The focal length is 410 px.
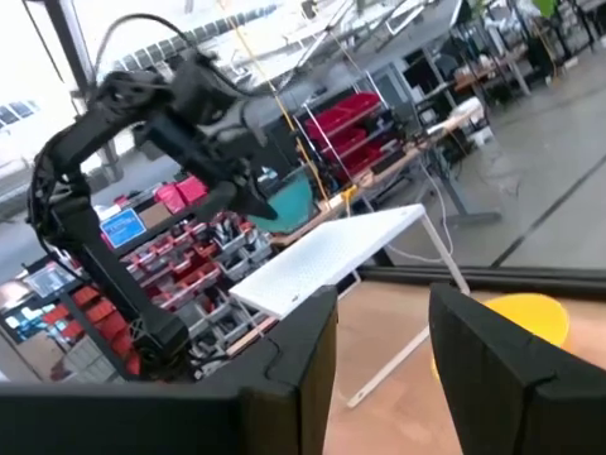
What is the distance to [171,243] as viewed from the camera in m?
2.31

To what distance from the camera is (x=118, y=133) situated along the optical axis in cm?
58.2

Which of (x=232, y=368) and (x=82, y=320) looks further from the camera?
(x=82, y=320)

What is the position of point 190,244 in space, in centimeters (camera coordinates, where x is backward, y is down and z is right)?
(-234.2, 9.6, -62.0)

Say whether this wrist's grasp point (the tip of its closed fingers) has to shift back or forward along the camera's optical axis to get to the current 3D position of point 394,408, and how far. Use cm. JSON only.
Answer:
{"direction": "forward", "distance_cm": 29.7}

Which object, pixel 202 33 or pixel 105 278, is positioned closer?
pixel 105 278

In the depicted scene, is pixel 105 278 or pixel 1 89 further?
pixel 1 89

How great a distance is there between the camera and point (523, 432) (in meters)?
0.06

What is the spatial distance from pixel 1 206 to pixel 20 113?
32.73 inches

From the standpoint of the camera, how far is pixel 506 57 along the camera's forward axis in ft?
15.11

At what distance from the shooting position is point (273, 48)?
418.6 centimetres

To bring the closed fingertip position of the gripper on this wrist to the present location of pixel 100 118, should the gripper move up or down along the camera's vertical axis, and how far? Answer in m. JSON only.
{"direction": "up", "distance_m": 0.164}

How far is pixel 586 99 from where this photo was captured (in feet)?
13.08

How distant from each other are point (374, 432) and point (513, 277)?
23.2 cm

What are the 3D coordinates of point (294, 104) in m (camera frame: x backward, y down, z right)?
(-4.295, -1.276, -0.075)

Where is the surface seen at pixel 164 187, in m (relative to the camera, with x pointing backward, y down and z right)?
(-2.310, -0.216, -0.746)

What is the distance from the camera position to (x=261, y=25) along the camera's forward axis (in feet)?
13.67

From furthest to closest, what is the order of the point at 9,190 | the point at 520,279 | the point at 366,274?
the point at 9,190
the point at 366,274
the point at 520,279

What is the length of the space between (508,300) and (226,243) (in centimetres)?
208.8

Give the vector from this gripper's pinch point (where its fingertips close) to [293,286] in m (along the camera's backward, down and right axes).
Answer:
(-0.391, 0.051, -0.031)

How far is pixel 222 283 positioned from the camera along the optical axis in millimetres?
2335

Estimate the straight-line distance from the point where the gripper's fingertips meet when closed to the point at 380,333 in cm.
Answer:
48.5

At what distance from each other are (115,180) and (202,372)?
3.46 metres

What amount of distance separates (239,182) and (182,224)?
1.86 meters

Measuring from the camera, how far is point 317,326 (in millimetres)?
79

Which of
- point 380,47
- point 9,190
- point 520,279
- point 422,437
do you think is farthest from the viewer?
point 380,47

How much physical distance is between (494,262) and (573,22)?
13.714 ft
